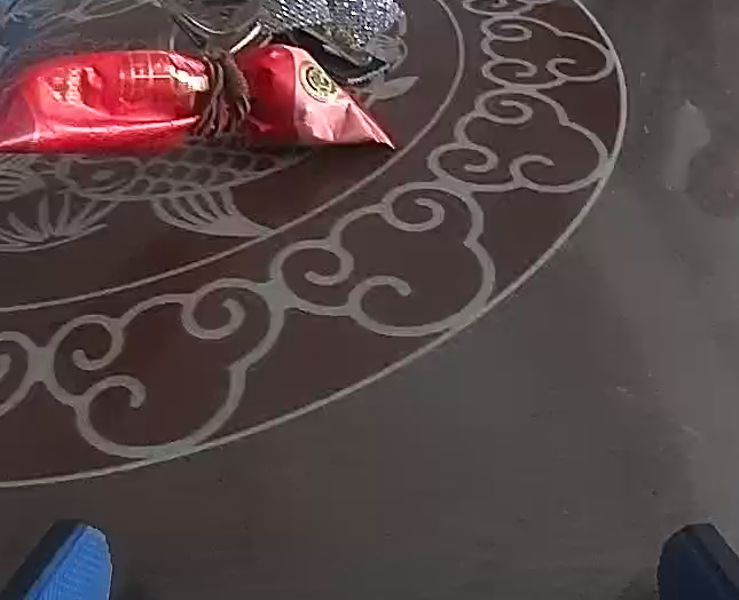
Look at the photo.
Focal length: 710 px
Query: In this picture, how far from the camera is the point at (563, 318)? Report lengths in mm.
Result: 168 millimeters
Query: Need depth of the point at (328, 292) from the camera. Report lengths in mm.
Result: 176 millimeters
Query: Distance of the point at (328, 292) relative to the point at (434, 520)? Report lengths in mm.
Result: 65 millimeters
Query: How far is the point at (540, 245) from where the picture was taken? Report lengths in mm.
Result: 184 millimeters
